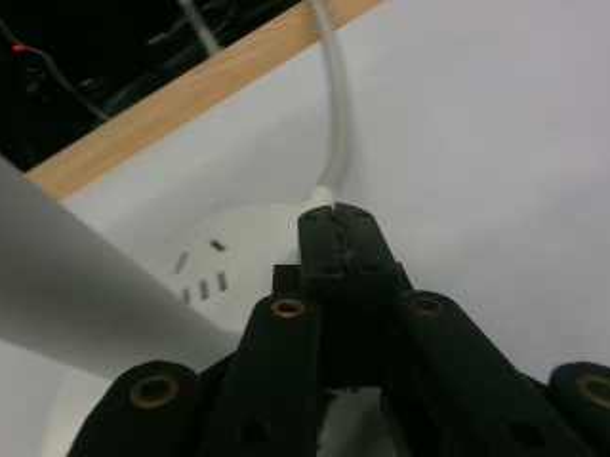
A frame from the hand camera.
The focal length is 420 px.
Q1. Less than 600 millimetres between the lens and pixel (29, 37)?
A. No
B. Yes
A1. A. No

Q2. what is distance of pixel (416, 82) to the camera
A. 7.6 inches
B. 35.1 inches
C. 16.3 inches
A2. A. 7.6 inches

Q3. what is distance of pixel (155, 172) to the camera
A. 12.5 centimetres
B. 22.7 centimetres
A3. B. 22.7 centimetres

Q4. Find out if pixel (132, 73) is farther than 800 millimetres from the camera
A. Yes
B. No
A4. A. Yes

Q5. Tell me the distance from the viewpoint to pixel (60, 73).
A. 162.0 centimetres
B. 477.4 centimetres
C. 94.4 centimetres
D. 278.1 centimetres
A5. A. 162.0 centimetres

